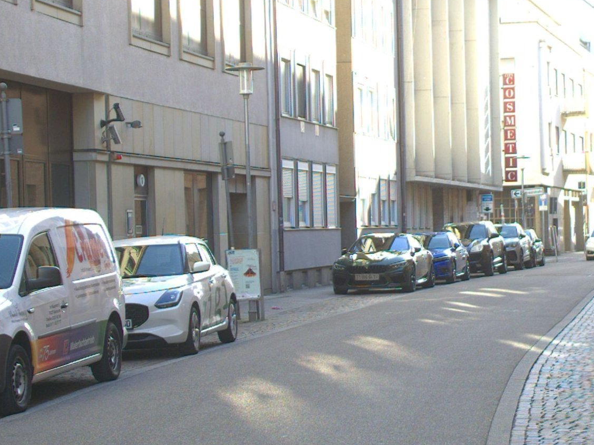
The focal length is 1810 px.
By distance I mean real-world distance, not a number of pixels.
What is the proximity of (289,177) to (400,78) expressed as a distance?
586 inches

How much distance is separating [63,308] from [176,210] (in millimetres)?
17459

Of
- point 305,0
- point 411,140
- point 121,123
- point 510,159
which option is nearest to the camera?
point 121,123

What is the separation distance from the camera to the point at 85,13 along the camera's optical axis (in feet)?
95.9

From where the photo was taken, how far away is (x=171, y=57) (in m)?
34.2

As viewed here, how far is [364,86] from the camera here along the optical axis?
170ft

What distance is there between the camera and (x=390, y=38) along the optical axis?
54.7 metres

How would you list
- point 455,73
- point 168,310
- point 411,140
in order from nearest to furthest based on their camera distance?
1. point 168,310
2. point 411,140
3. point 455,73

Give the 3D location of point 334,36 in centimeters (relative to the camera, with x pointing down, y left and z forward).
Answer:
(-481, -98, 4729)

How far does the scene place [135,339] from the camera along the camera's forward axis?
746 inches

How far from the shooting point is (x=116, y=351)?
18.3 metres

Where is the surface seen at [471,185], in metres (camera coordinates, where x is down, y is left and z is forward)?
(-1.42, -6.83, 70.88)

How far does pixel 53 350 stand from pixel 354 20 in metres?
36.4

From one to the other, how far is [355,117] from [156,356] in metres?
30.3

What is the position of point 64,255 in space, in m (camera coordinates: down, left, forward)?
(0.30, 2.18, 17.06)

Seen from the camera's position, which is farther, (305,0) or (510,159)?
(510,159)

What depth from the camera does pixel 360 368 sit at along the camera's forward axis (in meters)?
18.9

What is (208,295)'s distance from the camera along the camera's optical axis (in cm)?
2225

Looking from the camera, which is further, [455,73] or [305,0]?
[455,73]

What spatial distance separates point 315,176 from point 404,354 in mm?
24561

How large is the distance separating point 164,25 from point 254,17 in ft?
22.8

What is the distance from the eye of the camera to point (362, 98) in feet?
170

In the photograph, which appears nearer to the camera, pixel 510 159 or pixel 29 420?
pixel 29 420
